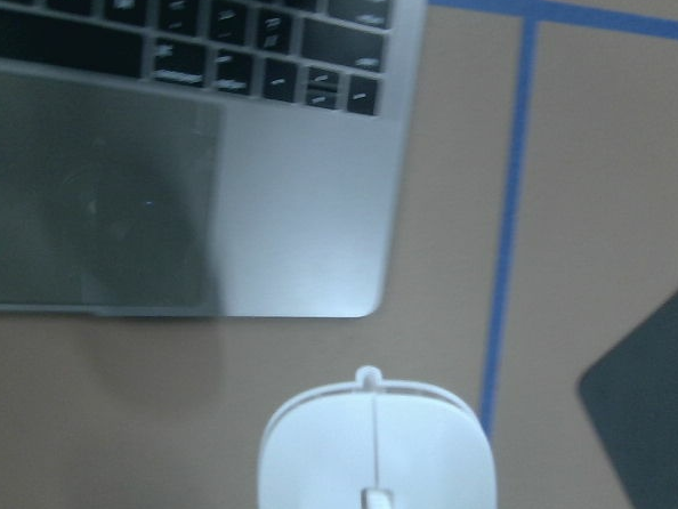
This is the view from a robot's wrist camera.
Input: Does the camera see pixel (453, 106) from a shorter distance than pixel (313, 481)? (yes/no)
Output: No
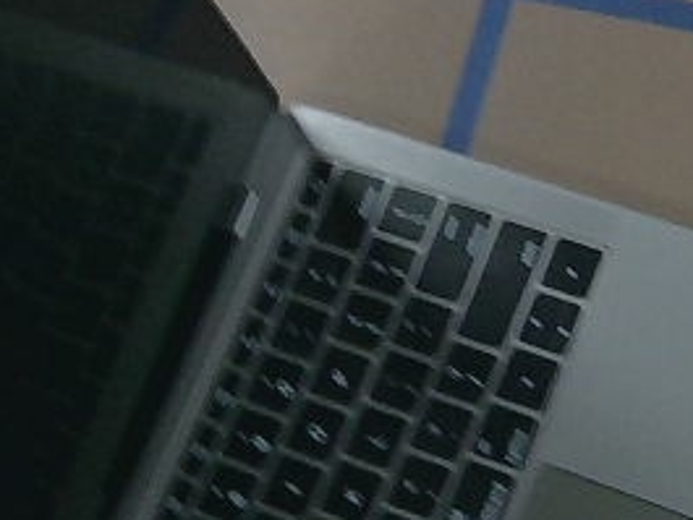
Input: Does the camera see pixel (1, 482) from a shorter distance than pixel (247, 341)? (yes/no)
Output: Yes
